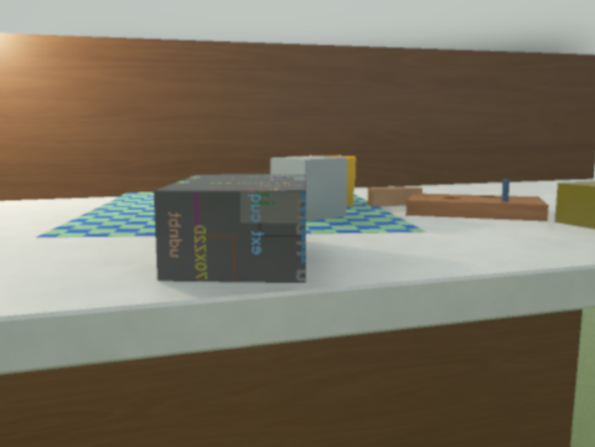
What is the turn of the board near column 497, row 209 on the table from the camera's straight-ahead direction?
73 deg
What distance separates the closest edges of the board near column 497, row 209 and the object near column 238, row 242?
7.0 inches
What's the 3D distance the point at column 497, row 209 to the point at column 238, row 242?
13.2 inches
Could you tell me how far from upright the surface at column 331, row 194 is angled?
0 deg
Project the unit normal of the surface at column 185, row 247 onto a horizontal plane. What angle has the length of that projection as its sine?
90 deg
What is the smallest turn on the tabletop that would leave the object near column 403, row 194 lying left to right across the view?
13 deg
